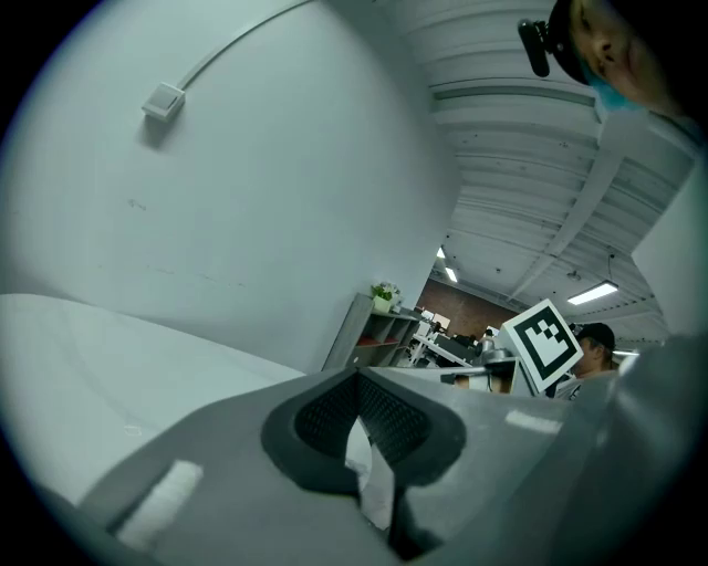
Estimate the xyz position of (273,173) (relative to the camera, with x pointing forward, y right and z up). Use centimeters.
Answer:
(43.2, -25.4, 34.2)

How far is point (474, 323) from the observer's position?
13.503ft

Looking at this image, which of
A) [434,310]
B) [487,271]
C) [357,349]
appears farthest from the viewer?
[434,310]

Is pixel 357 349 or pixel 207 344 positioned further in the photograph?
pixel 357 349

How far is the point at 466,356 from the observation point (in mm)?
2522

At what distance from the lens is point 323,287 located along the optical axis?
2.367 ft

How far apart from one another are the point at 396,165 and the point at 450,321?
4.808m

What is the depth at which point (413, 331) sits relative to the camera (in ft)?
4.679

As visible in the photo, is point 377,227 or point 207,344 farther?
point 377,227

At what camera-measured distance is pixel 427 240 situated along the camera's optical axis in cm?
125.4

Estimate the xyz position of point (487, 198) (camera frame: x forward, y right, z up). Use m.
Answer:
(1.454, 1.454, 0.942)

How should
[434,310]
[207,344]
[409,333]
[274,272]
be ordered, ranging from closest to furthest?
[207,344]
[274,272]
[409,333]
[434,310]

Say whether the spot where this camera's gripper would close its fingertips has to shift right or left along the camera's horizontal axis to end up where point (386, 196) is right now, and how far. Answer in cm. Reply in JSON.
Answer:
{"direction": "right", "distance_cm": 14.9}

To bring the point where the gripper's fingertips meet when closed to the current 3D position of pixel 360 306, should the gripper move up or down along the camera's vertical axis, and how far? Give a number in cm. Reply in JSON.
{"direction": "down", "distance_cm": 6.8}

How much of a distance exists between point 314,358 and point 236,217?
0.739m

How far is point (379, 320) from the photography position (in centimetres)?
109.2

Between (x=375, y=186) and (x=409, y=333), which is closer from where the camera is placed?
(x=375, y=186)

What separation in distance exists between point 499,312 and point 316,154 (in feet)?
17.888

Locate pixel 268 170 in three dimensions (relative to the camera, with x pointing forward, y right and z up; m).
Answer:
(0.418, -0.267, 0.343)

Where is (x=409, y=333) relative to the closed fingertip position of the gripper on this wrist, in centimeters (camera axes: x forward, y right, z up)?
(130.9, 47.2, -39.5)

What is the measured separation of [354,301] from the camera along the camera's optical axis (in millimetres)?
875

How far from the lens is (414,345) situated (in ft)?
12.069

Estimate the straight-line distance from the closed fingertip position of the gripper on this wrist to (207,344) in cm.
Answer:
53.6

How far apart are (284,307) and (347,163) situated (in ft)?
2.069

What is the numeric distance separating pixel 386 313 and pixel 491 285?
444.5cm

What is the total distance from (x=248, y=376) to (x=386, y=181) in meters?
0.965

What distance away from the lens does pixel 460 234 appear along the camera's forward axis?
97.45 inches
